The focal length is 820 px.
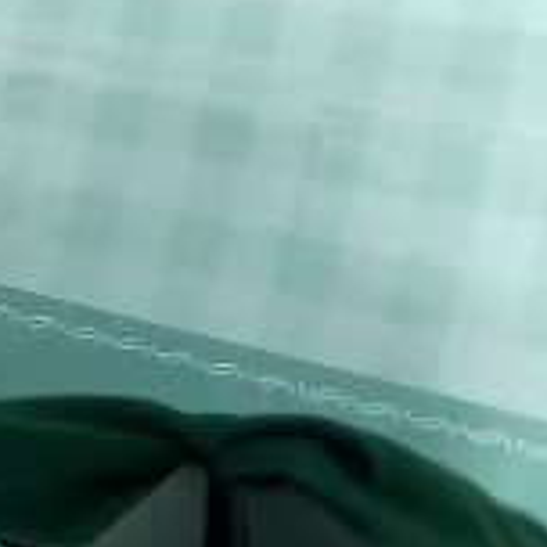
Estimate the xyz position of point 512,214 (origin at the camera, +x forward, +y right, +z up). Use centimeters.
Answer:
(53.9, 15.1, 3.7)

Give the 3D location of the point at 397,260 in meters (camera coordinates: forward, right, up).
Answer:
(0.549, 0.081, 0.008)

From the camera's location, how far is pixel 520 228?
53.7 cm

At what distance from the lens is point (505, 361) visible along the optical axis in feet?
1.740

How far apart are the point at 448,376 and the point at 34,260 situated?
0.986ft

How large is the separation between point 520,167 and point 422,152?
0.061 meters

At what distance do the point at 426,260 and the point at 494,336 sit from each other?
0.064m

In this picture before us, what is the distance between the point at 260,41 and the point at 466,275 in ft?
0.696

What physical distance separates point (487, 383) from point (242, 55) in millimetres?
275

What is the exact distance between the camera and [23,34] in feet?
1.998

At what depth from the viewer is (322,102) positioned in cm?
56.7

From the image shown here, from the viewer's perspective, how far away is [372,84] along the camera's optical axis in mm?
562

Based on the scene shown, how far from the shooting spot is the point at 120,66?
0.594 metres

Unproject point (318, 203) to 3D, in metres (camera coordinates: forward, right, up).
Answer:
(0.562, 0.030, 0.047)

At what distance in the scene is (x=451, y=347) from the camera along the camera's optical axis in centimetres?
53.7

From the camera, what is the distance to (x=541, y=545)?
510 millimetres

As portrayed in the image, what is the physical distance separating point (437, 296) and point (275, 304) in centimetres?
10.6

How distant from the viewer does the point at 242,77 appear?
22.75 inches
